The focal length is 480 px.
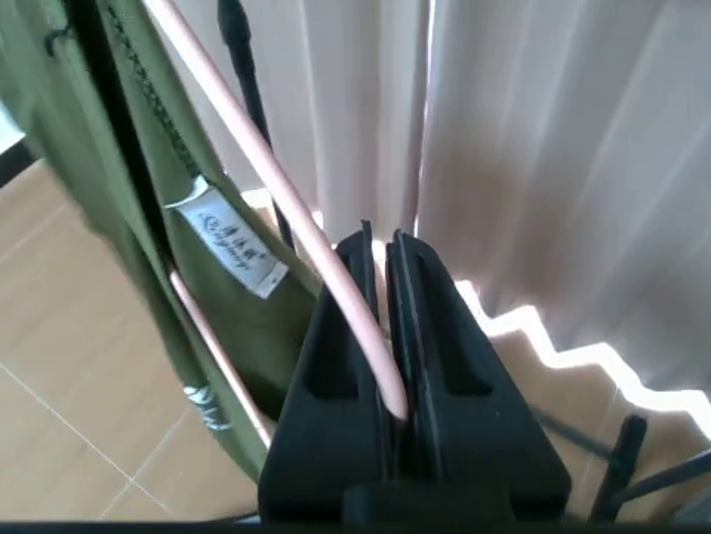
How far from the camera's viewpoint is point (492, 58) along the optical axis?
22.89 inches

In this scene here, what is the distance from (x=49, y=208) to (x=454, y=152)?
1224 millimetres

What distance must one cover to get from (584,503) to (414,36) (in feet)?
2.956

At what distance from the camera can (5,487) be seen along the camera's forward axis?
40.57 inches

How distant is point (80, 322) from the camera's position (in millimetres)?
1194

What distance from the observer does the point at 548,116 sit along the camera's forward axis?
612 mm

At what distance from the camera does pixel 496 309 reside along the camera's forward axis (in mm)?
1010

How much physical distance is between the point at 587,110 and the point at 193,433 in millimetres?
959

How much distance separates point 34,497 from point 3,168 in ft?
3.267

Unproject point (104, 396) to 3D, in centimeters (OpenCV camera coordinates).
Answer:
(-58.1, 30.0, 110.0)

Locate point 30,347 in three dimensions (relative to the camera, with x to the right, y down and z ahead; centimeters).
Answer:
(-80.9, 20.1, 117.6)

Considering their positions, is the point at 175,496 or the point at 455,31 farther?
the point at 175,496

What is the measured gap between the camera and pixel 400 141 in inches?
29.78

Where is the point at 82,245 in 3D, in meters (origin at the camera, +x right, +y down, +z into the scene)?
(-0.753, -0.059, 1.310)

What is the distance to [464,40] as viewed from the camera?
22.76 inches

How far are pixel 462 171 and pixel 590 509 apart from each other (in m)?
0.704

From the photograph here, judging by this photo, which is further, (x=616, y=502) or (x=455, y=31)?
(x=616, y=502)

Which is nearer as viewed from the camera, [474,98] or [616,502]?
[474,98]

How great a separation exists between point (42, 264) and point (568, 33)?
4.435ft

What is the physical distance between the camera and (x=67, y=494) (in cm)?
101.3

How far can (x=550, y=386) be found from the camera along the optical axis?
1030mm
